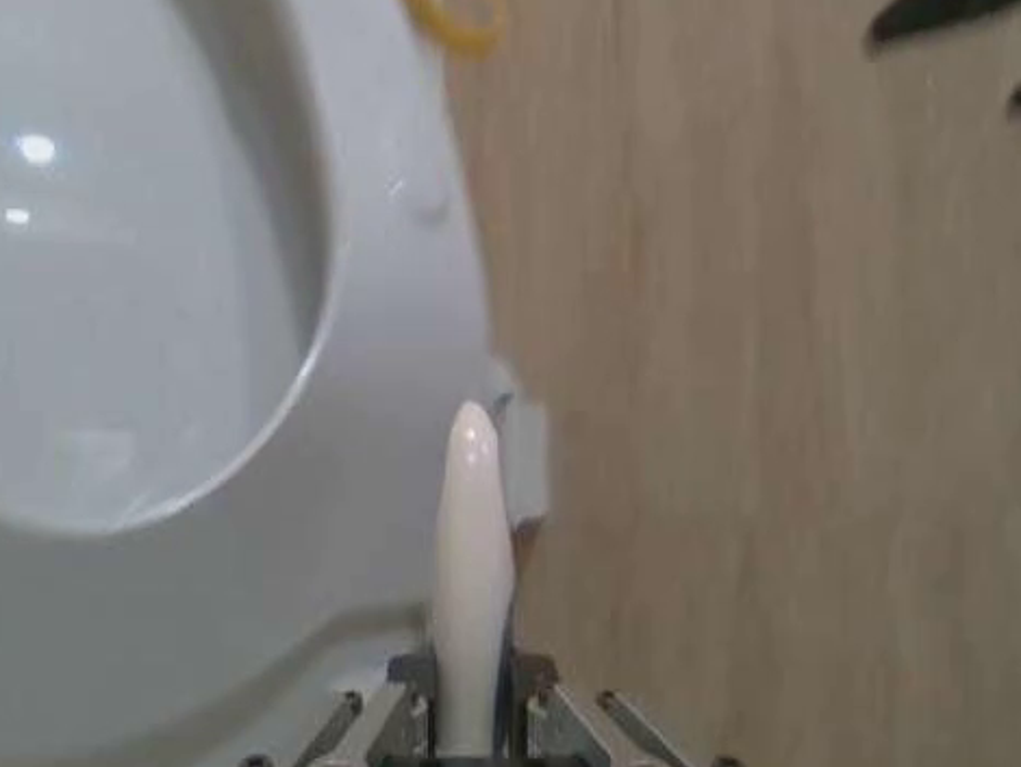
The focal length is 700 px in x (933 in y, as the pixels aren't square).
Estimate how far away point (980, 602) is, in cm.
46.2
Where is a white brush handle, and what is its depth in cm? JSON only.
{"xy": [472, 592], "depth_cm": 18.8}
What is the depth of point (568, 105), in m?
0.78
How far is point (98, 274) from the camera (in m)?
0.33
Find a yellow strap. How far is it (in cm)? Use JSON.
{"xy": [424, 5], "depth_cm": 40.5}
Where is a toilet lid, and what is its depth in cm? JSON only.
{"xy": [5, 563], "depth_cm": 22.8}
